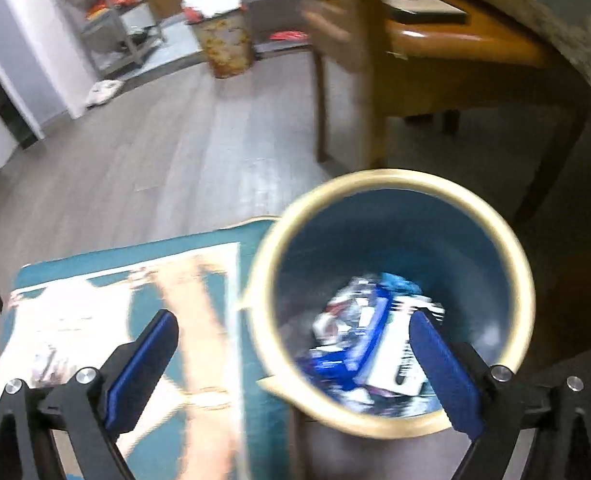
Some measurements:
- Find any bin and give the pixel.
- <393, 180>
